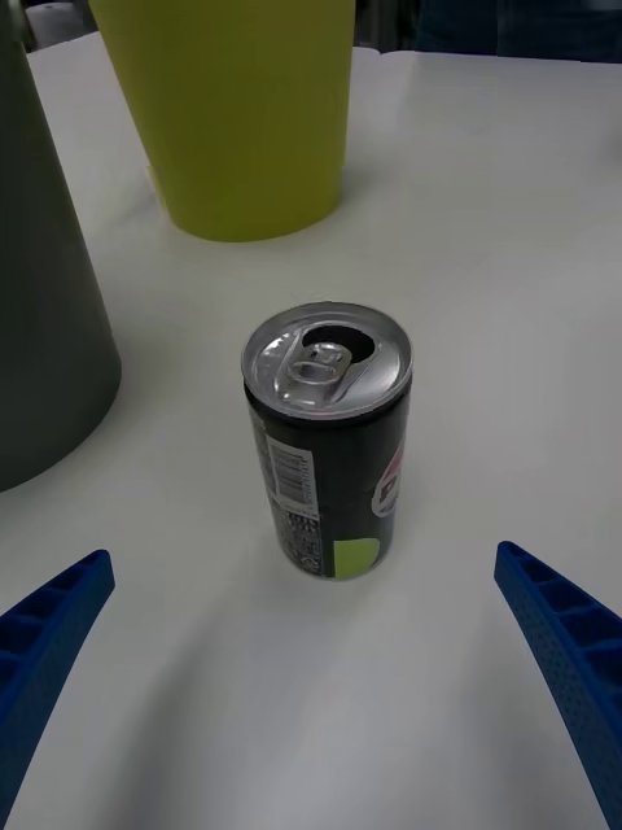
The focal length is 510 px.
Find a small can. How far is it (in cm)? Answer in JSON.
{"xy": [328, 441], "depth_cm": 14.6}
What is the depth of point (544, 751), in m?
0.17
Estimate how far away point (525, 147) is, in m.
0.49
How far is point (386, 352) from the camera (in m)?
0.15
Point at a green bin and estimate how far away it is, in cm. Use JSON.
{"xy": [233, 118], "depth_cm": 33.4}
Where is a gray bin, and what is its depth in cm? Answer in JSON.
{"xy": [39, 300], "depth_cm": 22.3}
